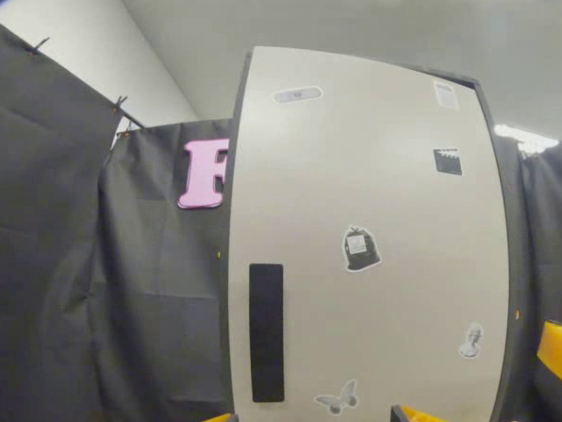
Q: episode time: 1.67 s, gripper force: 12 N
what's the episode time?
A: 1.67 s
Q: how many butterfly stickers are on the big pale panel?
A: There is one butterfly sticker.
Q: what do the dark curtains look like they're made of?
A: Black fabric or plastic sheeting
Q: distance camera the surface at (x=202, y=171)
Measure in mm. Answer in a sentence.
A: As far as I can tell, the surface at (x=202, y=171) is 1196 mm from the camera.
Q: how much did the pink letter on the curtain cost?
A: Can't tell the letter's price from a photo.
